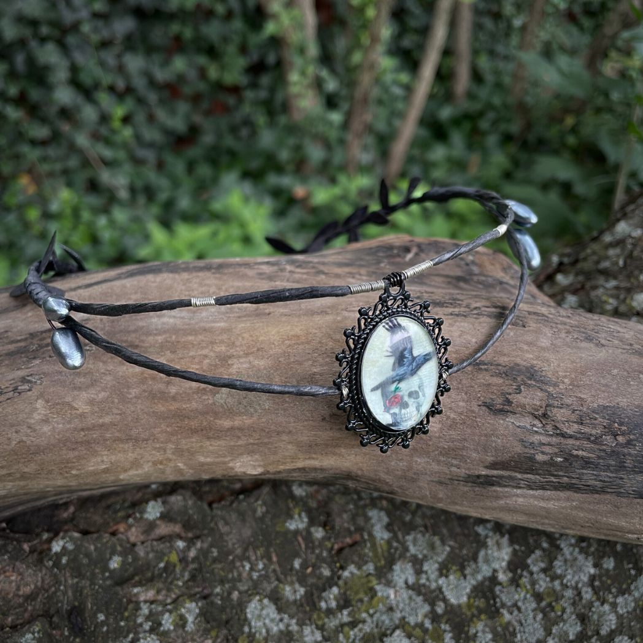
Prompt: What depth would a depth sensor at the camera report for the oval cabochon pendant near (393, 370)? No need to be exact.
Response: 31 cm

Prompt: What depth would a depth sensor at the camera report for the ornate black filigree frame near (353, 367)? No need to be exact.
Response: 30 cm

Prompt: What depth would a depth sensor at the camera report for the silver bead charm near (527, 248)? No need to be exact.
Response: 36 cm

Prompt: What depth would a depth sensor at the camera report for the glass cabochon near (399, 373)? No need to be exact.
Response: 31 cm

